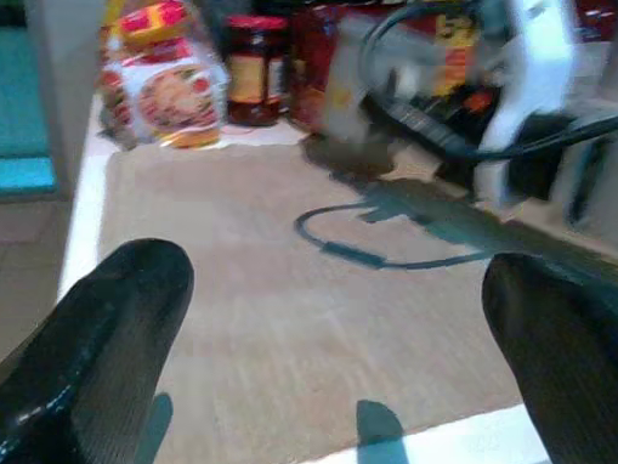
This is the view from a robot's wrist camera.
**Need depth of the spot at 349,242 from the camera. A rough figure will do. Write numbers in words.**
twelve inches

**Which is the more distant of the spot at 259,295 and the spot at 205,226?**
the spot at 205,226

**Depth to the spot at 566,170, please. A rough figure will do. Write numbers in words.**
nine inches

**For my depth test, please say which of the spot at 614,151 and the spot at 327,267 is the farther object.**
the spot at 327,267

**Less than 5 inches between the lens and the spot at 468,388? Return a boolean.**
false

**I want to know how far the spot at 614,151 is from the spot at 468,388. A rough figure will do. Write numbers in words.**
five inches

